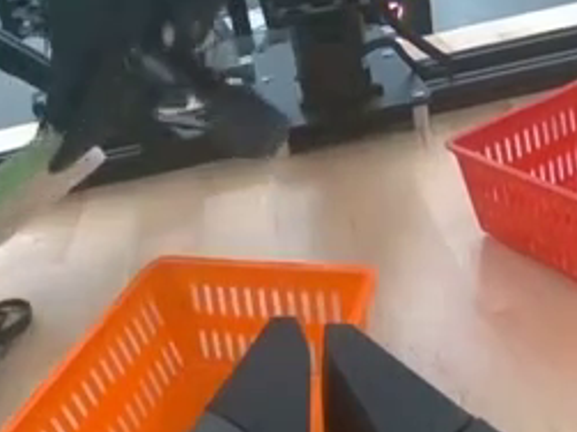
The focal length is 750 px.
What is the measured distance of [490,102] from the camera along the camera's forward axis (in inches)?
23.26

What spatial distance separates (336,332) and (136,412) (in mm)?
250

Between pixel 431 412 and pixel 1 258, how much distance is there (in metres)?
0.489

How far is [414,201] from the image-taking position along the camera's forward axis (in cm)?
47.6

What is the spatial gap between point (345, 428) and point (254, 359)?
0.013m

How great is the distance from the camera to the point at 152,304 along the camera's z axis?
0.347 meters

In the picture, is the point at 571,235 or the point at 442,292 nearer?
the point at 571,235

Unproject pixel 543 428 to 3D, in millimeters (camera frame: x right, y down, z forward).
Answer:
(101, 85, 298)

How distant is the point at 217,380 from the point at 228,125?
12.1 cm

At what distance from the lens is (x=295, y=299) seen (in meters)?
0.330

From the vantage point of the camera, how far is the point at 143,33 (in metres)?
0.331

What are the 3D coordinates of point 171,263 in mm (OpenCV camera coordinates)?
(-55, 22, 349)

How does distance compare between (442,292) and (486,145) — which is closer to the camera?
(442,292)

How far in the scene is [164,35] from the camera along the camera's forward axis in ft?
1.098

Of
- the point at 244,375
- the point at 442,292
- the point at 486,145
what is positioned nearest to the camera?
the point at 244,375

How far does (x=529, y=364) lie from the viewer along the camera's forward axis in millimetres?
330

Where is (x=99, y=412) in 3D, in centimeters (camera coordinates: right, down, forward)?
(-7.9, 8.2, 30.7)

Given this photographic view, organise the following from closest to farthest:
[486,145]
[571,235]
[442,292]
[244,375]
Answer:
[244,375] < [571,235] < [442,292] < [486,145]

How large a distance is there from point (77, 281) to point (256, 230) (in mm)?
118

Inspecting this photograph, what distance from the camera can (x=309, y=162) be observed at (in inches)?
22.00

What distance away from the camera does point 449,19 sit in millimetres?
3251

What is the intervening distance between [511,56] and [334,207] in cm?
23.8

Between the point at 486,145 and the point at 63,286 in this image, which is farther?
the point at 63,286
